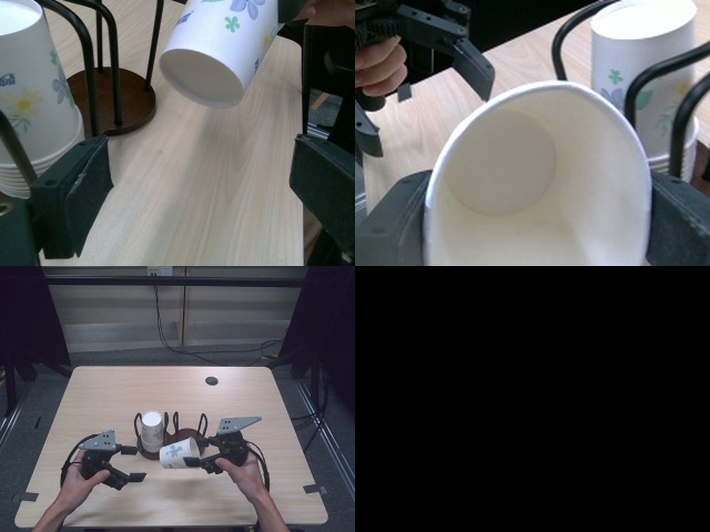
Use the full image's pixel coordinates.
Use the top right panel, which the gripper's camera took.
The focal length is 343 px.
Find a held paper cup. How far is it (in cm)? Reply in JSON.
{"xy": [537, 221], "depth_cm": 15.9}
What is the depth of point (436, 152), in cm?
37.9
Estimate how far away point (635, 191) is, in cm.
9.5
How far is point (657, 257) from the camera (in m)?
0.092
